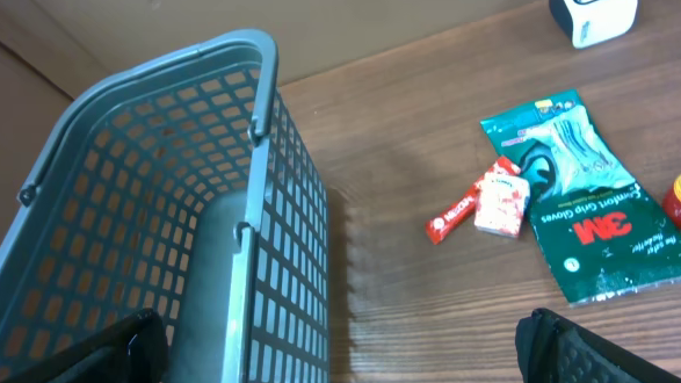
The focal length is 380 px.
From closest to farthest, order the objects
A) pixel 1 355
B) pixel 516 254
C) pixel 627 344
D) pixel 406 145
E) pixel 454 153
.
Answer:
pixel 1 355, pixel 627 344, pixel 516 254, pixel 454 153, pixel 406 145

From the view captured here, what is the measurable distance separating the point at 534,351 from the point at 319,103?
0.690 metres

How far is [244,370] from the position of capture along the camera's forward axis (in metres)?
0.237

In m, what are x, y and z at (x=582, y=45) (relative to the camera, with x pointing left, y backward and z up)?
(-0.385, -0.586, 0.231)

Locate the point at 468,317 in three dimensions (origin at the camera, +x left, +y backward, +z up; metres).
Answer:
(-0.155, -0.450, -0.152)

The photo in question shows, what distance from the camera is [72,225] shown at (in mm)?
441

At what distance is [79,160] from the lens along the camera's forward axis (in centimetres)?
46.9

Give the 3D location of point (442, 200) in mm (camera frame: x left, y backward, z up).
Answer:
(-148, -542, -13)

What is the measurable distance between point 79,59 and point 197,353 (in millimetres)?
575

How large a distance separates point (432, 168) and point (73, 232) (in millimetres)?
478

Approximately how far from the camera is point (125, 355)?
0.263 ft

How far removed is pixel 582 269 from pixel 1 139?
0.786m

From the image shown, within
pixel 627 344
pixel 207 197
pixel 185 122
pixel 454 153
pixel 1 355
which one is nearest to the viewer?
pixel 1 355

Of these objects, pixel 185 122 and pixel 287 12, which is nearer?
pixel 185 122

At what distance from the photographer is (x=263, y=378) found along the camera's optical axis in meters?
0.287

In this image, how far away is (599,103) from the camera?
0.531 metres

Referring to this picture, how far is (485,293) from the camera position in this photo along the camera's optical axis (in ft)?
1.500

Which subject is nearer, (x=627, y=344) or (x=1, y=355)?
(x=1, y=355)

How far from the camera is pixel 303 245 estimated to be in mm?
412

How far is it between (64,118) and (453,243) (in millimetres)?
520

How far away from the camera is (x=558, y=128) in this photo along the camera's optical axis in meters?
0.499

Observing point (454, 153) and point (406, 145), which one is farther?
point (406, 145)

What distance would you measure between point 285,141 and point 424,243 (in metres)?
0.240
